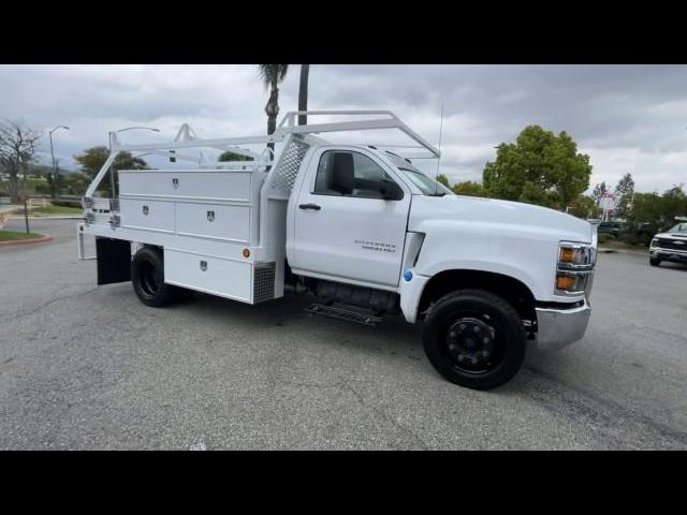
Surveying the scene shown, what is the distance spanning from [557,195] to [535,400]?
76.4 ft

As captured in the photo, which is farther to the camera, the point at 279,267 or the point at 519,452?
the point at 279,267

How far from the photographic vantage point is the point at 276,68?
36.2 ft

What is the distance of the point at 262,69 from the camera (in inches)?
440

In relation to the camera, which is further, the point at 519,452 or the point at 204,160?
the point at 204,160

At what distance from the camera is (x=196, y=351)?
4.02 metres

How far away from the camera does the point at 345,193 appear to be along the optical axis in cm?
403

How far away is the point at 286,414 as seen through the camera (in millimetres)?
2889

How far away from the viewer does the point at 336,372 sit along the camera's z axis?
3.63m

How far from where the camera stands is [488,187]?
86.3 feet

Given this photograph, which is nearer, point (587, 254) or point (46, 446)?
point (46, 446)

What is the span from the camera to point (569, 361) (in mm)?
4160

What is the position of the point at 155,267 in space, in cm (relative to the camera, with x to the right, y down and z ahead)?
(-268, 14, 544)

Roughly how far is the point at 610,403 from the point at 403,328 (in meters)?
2.31

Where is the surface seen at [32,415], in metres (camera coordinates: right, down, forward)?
(-2.24, 1.14, 2.76)

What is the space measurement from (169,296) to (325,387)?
10.3 feet

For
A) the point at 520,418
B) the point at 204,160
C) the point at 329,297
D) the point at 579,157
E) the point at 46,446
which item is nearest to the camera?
the point at 46,446

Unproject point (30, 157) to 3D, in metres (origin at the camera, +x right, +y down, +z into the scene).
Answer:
(-17.55, -5.63, 21.47)

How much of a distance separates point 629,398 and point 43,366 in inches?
209

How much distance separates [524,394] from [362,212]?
7.36ft

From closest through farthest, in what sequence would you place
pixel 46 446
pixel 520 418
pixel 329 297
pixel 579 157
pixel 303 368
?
pixel 46 446, pixel 520 418, pixel 303 368, pixel 329 297, pixel 579 157

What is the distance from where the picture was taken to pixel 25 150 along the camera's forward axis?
19750mm

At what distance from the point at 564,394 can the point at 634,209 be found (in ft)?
76.9
